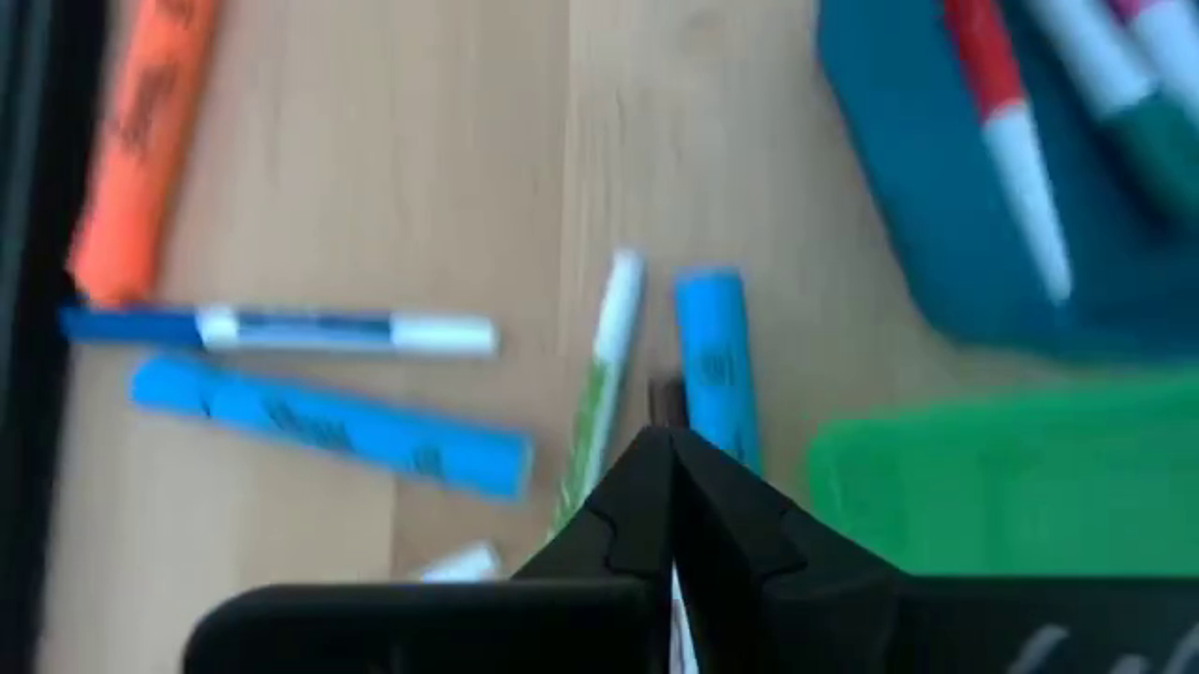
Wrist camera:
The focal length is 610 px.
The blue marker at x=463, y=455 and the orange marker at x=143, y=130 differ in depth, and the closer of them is the blue marker.
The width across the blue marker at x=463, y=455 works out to 1.5 cm.
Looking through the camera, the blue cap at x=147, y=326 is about 17.0 cm away.
